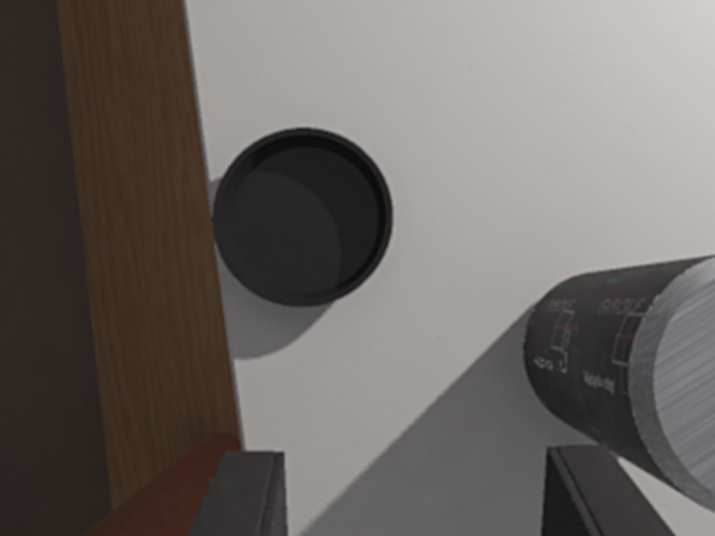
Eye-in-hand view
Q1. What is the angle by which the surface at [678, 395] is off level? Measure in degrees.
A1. 0°

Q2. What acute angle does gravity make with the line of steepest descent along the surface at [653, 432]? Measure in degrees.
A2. 46°

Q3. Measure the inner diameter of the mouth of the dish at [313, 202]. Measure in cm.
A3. 6.9 cm

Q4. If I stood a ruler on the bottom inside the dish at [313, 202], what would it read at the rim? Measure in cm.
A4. 1.0 cm

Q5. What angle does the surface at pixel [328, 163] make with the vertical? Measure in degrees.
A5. 90°

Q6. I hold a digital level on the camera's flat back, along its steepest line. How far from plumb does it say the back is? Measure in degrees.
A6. 87°

